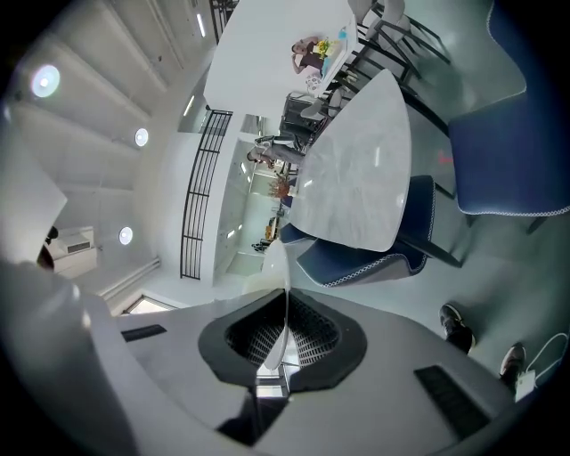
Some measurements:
Is point x=255, y=210 at a shallower depth than point x=227, y=139? Write 1 for yes and 0 for no.
Answer:
0
How far back from the lens is point x=209, y=160? Spell it out.
Answer:
thirteen feet
hey which is further back, point x=366, y=166 or point x=236, y=114
Answer:
point x=236, y=114
Estimate how far from the lens point x=251, y=229 is. Spell it out.
Answer:
twenty-four feet
